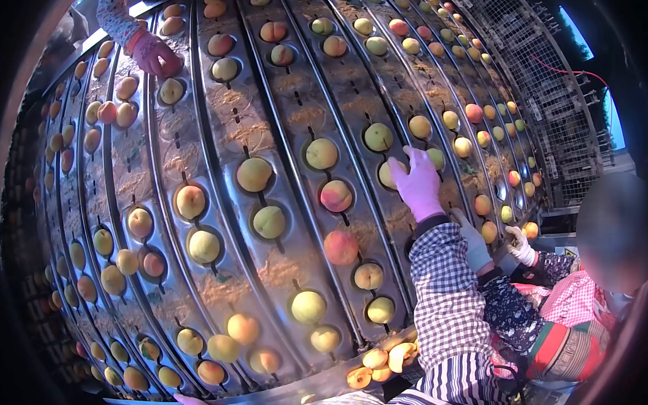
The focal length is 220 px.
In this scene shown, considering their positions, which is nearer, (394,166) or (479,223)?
(394,166)

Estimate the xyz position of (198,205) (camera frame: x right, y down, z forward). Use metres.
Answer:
(-0.237, 0.008, 0.367)

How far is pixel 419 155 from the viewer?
1.307 ft

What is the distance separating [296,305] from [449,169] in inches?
19.60

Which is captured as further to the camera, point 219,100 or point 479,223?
point 479,223

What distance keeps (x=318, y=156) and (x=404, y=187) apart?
17.5cm

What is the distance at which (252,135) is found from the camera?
0.410 meters

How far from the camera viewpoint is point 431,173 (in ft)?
1.251

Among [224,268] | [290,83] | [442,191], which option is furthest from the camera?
[442,191]

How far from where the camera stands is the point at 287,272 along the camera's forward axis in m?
0.401

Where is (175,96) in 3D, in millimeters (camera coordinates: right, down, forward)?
(-337, -237, 367)

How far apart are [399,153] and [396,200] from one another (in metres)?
0.111

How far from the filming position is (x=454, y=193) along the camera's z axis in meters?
0.512

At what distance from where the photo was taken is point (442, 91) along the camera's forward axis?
21.37 inches

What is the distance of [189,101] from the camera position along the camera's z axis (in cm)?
37.9

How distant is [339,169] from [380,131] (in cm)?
12.2

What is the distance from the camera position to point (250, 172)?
14.80 inches

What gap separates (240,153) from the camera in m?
0.402

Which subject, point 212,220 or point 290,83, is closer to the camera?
point 212,220

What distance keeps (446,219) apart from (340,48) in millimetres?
470

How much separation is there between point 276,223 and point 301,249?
0.071 meters

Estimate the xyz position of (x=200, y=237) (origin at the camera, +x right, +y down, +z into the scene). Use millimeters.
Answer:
(-228, 66, 354)

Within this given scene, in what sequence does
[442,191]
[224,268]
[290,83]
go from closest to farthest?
[224,268]
[290,83]
[442,191]
